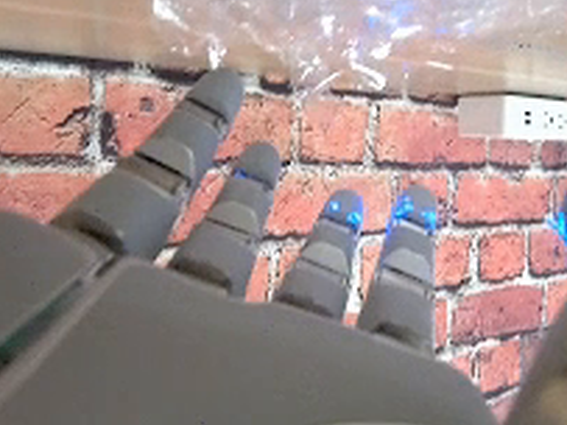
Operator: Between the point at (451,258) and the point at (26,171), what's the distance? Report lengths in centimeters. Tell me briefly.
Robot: Somewhere around 48.0 centimeters.
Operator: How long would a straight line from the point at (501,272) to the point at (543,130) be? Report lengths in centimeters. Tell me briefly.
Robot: I'd say 19.5 centimeters.
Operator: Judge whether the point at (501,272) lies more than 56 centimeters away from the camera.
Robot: Yes
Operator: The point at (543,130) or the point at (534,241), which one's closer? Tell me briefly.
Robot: The point at (543,130), by the look of it.
